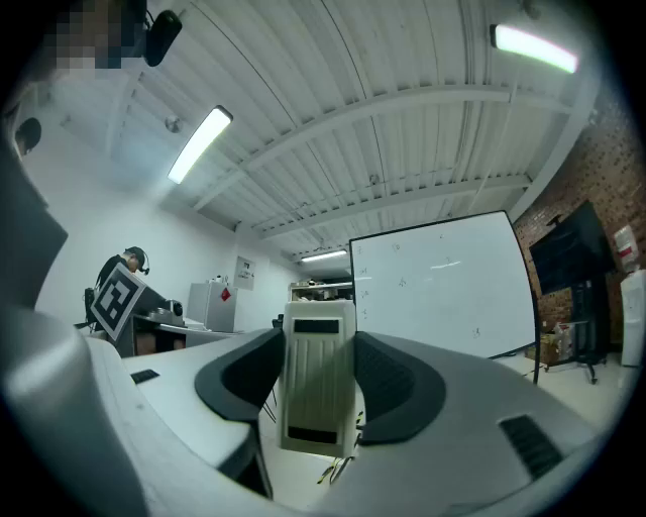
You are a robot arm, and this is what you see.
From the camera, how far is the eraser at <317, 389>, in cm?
8.0
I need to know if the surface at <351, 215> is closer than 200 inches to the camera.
yep
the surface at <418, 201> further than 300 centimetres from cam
nope
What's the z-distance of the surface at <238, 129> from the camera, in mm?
1225
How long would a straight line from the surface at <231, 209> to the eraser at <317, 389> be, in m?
3.137
